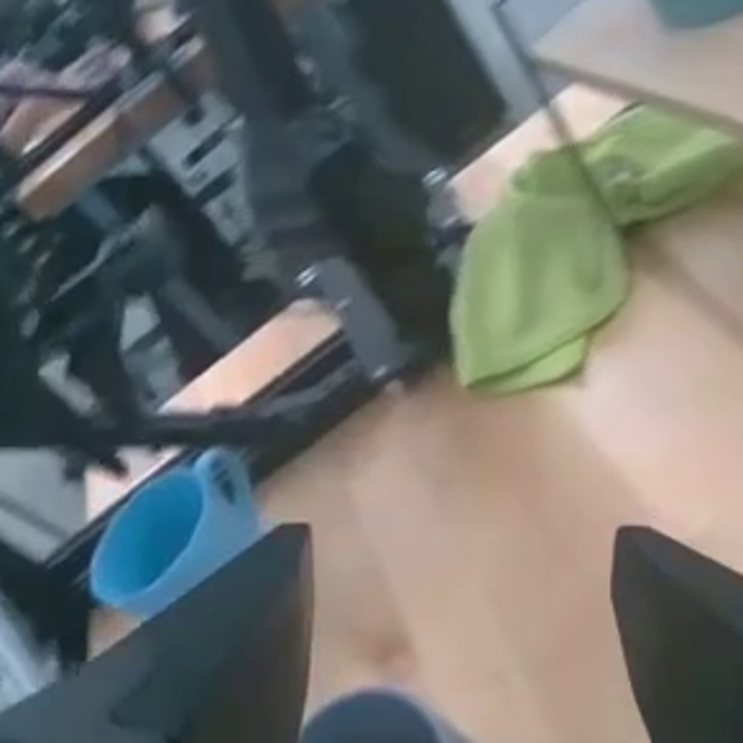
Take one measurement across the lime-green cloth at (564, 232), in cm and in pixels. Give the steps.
Real span ≈ 9.9 cm
Opposite edges: (510, 188), (630, 287)
Span in pixels = √((630 - 510)² + (287 - 188)²) = 156 px
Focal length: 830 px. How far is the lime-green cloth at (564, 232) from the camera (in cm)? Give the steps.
Distance from the camera = focal length × real span / span in pixels = 830 × 9.9 / 156 = 52.7 cm
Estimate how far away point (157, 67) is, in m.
1.634
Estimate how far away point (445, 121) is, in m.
2.287
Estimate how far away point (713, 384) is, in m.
0.444
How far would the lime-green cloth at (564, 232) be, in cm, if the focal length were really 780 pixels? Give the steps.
Distance from the camera = focal length × real span / span in pixels = 780 × 9.9 / 156 = 49.5 cm
